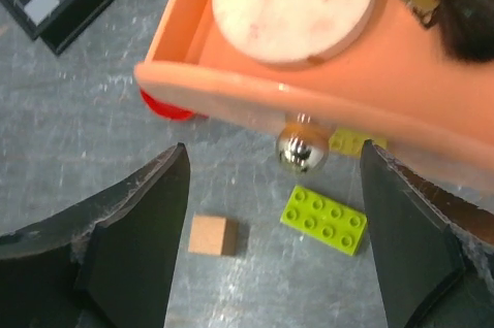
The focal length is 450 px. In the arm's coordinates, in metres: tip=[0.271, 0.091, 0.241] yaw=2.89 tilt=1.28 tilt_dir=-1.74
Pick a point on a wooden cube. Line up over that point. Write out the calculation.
Wooden cube: at (212, 231)
Spot straight below the gripper: (301, 179)
Gap right in the image ≈ -0.111 m
Gap up in the image ≈ -0.002 m
Image right, in the arm's axes = (cos(yaw), sin(yaw)) = (cos(2.89), sin(2.89)) = (-0.969, 0.249)
Image up, in the arm's axes = (-sin(yaw), cos(yaw)) = (-0.249, -0.969)
Move = gap right × image right + gap up × image up = -0.111 × (-0.969, 0.249) + (-0.002) × (-0.249, -0.969) = (0.108, -0.026) m
Target = tip + move = (0.271, 0.091) + (0.108, -0.026) = (0.379, 0.065) m
Distance to move = √(0.108² + (-0.026)²) = 0.111 m
Lined up before moving (within 0.02 m)? 0.111 ≥ 0.02, so no
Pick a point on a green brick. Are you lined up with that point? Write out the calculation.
Green brick: at (315, 215)
Spot straight below the gripper: (301, 179)
Gap right in the image ≈ -0.028 m (measured in the arm's xy plane; from this camera angle, the point appears right of the landing spot)
Gap up in the image ≈ 0.010 m (measured in the arm's xy plane; from this camera angle, the point appears below the landing spot)
Image right, in the arm's axes = (cos(yaw), sin(yaw)) = (cos(2.89), sin(2.89)) = (-0.969, 0.249)
Image up, in the arm's axes = (-sin(yaw), cos(yaw)) = (-0.249, -0.969)
Move = gap right × image right + gap up × image up = -0.028 × (-0.969, 0.249) + 0.010 × (-0.249, -0.969) = (0.025, -0.017) m
Target = tip + move = (0.271, 0.091) + (0.025, -0.017) = (0.296, 0.074) m
Distance to move = √(0.025² + (-0.017)²) = 0.030 m
Lined up (within 0.02 m)? 0.030 ≥ 0.02, so no
